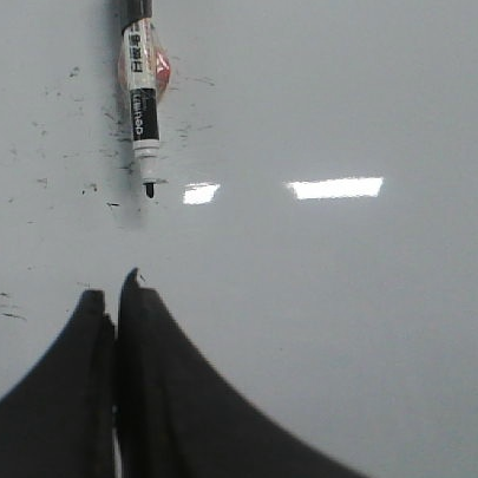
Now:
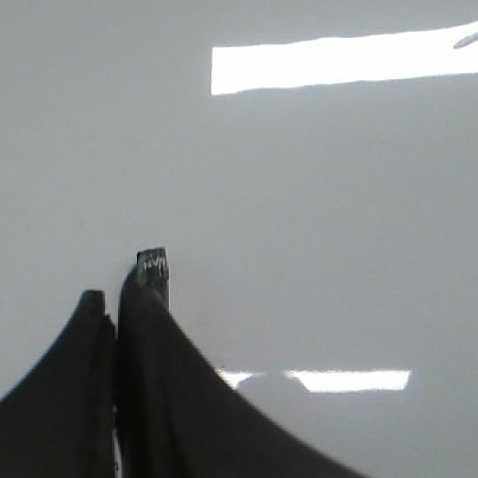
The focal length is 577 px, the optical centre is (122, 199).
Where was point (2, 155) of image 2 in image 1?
out of view
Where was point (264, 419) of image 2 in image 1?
on the gripper
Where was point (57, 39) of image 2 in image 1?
out of view
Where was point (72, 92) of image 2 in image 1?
out of view
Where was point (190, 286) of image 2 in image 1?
[178, 0]
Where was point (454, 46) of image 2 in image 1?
out of view
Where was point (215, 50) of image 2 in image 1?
out of view
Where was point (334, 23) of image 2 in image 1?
out of view
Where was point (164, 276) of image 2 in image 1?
out of view
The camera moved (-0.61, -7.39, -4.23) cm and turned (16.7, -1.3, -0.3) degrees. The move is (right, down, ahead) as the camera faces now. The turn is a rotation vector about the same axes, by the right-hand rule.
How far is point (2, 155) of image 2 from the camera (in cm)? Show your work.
In image 1: out of view, so can't triangulate
Estimated depth ≈ 44.2 cm
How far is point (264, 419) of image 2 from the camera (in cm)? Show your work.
In image 1: it moves with the camera, so can't triangulate
Estimated depth ≈ 7.5 cm
